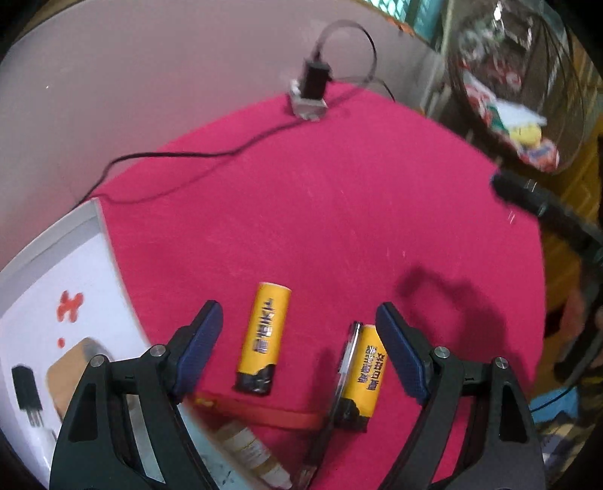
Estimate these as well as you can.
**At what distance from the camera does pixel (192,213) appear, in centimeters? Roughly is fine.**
Around 21 cm.

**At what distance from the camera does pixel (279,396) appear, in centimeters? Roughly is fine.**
Around 13 cm.

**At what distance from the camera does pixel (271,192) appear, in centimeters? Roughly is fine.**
Around 23 cm.

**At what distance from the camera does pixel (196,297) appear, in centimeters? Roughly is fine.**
Around 16 cm.

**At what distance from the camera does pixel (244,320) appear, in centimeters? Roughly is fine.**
Around 16 cm.

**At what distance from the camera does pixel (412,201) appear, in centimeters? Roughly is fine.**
Around 26 cm.

